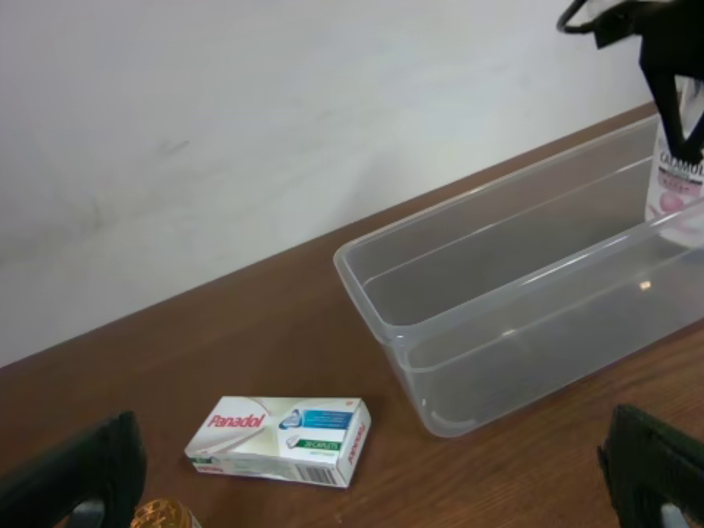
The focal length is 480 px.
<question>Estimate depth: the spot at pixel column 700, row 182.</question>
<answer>31.5 centimeters</answer>
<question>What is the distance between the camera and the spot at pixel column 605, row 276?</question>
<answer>26.5 centimeters</answer>
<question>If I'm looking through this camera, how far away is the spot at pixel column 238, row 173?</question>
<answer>59.4 centimeters</answer>
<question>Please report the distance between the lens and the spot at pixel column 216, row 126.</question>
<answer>56.7 centimeters</answer>
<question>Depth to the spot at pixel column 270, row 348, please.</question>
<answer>45.6 centimeters</answer>
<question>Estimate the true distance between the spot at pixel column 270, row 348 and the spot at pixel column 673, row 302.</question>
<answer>33.1 centimeters</answer>
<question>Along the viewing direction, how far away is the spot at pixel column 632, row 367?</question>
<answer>29.4 centimeters</answer>
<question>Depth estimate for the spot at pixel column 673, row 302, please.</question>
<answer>29.1 centimeters</answer>
